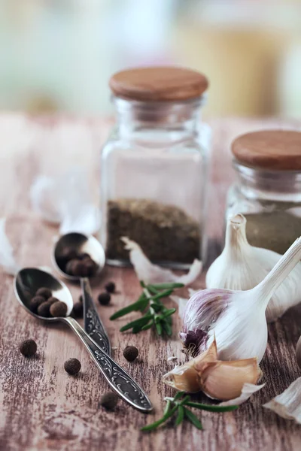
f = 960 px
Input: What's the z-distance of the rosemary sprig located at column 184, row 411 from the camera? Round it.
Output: 41 cm
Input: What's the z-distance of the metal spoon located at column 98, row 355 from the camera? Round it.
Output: 44 cm
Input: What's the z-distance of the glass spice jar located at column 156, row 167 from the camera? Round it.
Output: 54 cm
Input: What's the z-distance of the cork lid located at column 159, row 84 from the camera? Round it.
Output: 51 cm
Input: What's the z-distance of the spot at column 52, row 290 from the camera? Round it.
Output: 51 cm
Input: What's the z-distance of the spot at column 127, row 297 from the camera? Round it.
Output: 51 cm
